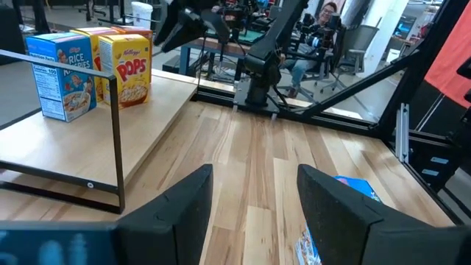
would sliding the blue cereal box at column 64, row 85 to the right take it further from the gripper?

no

On which side of the gripper does the orange cardboard cereal box at column 125, row 48 appear in the picture, right or left?

left

Does forward motion of 70 cm put the gripper's fingertips on the far side of the point level with the yellow box at column 93, row 32?

yes

